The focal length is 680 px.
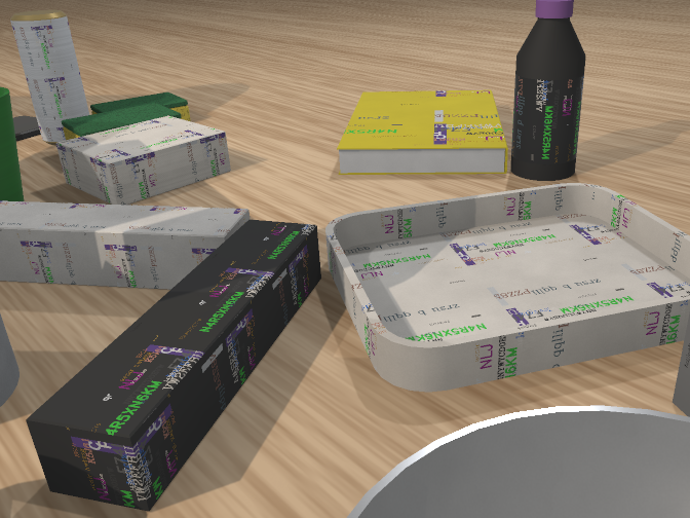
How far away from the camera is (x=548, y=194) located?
1.636 feet

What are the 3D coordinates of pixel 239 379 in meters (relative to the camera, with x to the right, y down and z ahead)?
(-0.052, 0.060, 0.343)

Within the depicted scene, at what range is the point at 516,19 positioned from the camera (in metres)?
1.50

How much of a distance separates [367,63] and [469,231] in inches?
27.15

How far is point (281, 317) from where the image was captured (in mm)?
387

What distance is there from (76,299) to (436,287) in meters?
0.23

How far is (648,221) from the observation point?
1.446 feet

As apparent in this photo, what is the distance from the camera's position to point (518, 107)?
1.883 ft

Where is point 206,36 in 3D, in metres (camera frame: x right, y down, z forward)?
(-0.290, -0.470, 1.454)

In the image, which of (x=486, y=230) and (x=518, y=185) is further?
(x=518, y=185)

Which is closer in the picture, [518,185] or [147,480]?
[147,480]

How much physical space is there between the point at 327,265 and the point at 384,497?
0.26m

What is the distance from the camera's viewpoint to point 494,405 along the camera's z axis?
319 mm

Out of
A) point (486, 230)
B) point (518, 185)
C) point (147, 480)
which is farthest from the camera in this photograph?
point (518, 185)

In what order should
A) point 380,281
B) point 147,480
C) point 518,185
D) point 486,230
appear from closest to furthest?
point 147,480, point 380,281, point 486,230, point 518,185

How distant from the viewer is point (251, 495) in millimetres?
280

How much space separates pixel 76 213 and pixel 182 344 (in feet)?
0.65

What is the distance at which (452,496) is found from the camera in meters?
0.23

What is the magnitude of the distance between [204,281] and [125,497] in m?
0.12

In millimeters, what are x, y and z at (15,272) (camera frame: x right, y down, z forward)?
(-217, 9, 464)

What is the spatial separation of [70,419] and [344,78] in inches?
32.07

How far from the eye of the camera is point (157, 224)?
43.9cm

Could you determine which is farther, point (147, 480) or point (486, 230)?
point (486, 230)
